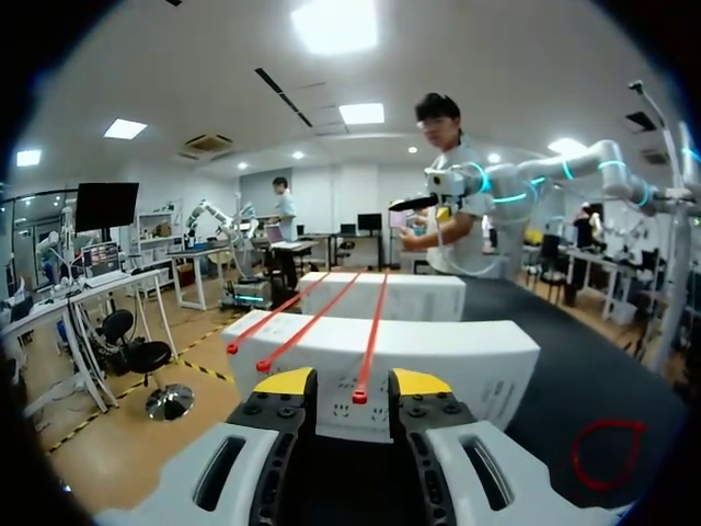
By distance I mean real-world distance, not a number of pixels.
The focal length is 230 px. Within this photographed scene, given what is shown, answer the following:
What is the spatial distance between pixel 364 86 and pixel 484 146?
2706 mm

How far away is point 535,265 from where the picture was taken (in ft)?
11.933

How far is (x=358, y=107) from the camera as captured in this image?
258.3 centimetres

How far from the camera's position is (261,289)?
248.6 centimetres

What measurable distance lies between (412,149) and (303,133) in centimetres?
216.5

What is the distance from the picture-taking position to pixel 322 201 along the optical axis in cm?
545.4

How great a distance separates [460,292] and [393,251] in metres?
4.958

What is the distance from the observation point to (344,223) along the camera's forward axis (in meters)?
5.415

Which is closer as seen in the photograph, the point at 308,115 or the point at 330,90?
the point at 330,90

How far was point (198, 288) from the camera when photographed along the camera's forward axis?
2.447m

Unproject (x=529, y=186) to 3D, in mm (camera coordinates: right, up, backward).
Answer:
(602, 293, -600)

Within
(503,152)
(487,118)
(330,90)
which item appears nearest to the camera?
(330,90)

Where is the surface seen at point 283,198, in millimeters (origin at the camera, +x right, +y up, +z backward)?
(-980, 974, -2922)

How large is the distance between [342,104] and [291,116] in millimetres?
774

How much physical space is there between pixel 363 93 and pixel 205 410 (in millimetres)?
3393

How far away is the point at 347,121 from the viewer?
9.777 feet

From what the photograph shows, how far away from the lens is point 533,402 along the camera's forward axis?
0.630 ft

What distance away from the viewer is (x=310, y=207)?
5545 mm

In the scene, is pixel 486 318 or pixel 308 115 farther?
pixel 308 115

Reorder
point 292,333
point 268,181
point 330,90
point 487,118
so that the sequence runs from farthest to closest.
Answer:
point 268,181, point 487,118, point 330,90, point 292,333

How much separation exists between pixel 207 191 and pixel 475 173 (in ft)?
19.105

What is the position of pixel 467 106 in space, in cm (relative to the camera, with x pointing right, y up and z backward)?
(150.2, 222.0, -228.6)

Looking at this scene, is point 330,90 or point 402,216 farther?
point 402,216
